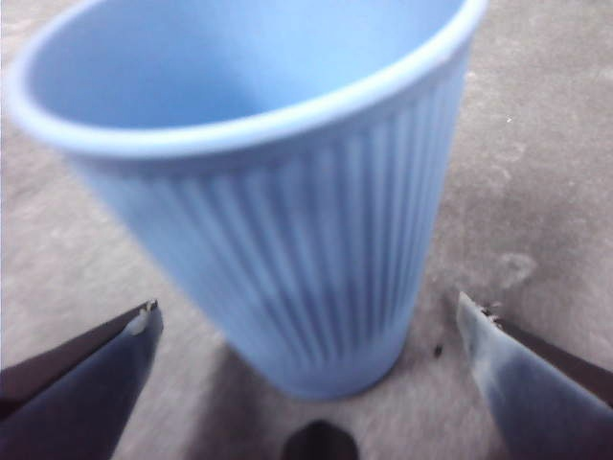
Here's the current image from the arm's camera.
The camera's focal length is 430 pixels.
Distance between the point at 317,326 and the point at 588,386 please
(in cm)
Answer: 5.4
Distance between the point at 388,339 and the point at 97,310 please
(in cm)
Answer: 12.4
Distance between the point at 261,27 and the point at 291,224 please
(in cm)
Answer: 7.4
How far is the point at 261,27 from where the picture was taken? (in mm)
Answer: 114
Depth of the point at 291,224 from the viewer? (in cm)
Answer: 6.2
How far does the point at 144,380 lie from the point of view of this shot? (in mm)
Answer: 118
